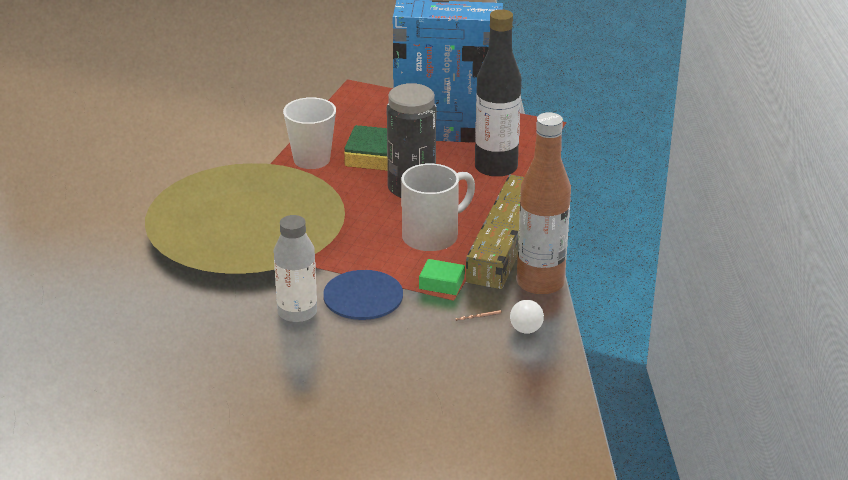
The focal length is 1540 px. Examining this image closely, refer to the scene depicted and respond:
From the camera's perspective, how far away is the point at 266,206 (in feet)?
6.713

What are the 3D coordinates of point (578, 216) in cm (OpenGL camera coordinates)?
(37.0, 5.6, -368.7)

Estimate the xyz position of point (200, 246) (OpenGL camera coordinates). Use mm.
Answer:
(-286, -8, -1967)

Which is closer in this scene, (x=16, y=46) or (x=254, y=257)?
(x=254, y=257)

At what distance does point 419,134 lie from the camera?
2.006 metres

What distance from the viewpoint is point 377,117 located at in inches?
88.58

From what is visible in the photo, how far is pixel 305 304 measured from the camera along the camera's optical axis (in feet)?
6.024

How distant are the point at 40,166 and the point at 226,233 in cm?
32.5

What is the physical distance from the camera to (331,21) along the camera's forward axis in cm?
250.9

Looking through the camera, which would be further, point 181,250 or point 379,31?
point 379,31

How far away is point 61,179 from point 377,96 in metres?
0.487

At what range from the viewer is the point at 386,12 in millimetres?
2536

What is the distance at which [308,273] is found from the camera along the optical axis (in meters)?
1.815

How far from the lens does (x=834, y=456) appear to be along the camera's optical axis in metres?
2.019

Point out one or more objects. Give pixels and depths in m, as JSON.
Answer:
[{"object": "bottle", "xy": [498, 102], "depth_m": 2.051}]

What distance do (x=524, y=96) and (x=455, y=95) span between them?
2.041 metres

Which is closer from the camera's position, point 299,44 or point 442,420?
point 442,420

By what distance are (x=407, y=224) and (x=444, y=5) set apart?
34.3 centimetres
